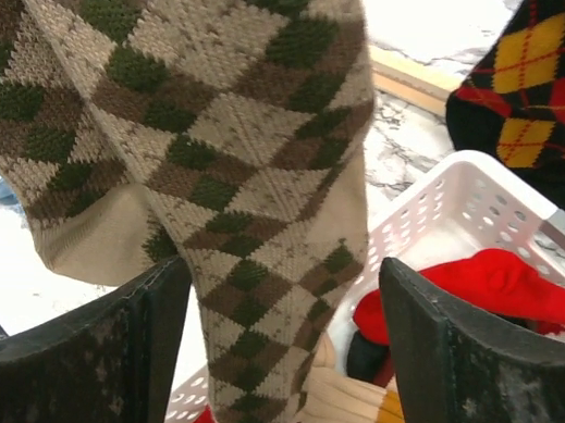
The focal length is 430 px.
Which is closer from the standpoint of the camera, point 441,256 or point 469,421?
point 469,421

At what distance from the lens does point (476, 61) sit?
15.04 inches

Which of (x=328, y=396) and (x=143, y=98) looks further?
(x=328, y=396)

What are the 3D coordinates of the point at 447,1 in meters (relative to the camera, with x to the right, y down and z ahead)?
(0.165, -0.210, 0.417)

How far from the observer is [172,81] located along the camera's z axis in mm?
92

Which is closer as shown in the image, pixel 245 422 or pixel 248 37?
pixel 248 37

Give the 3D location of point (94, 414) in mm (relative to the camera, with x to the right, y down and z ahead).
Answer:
(-37, 40, 85)

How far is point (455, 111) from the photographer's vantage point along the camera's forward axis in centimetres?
29.0

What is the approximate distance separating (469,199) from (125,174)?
0.762 ft

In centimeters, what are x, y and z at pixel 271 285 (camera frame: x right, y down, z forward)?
(-0.4, 2.5, 14.4)

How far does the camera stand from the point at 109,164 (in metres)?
0.121

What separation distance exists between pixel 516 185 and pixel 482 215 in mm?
44

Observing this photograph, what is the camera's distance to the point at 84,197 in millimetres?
124

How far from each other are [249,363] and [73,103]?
0.108 m

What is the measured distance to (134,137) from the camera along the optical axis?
103 mm

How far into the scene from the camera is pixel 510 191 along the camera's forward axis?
24.3cm

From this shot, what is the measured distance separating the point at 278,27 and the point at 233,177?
4.3 cm

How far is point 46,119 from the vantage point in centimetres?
10.4

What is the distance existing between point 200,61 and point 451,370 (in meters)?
0.080

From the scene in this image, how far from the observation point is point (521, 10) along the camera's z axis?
0.191 m

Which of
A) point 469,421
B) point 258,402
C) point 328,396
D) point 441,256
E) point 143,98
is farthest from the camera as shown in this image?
point 441,256

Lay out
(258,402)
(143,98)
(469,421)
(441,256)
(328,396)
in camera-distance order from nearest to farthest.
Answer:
(469,421) < (143,98) < (258,402) < (328,396) < (441,256)

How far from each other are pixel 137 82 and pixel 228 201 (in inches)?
1.60
